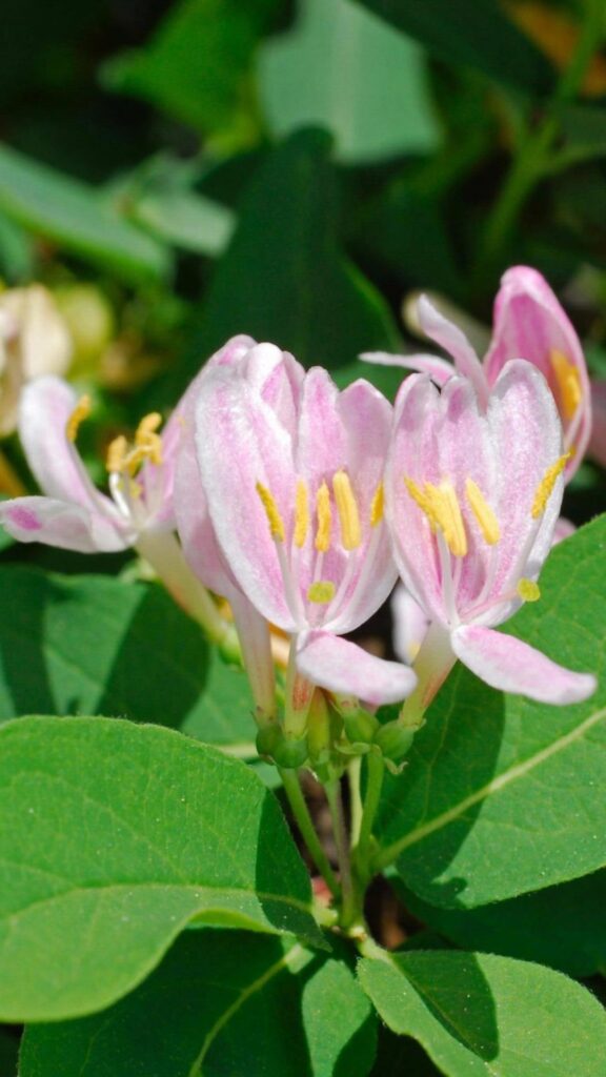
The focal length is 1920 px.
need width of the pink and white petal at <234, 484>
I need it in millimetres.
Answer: 4 mm
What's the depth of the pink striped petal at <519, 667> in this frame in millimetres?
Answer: 79 mm
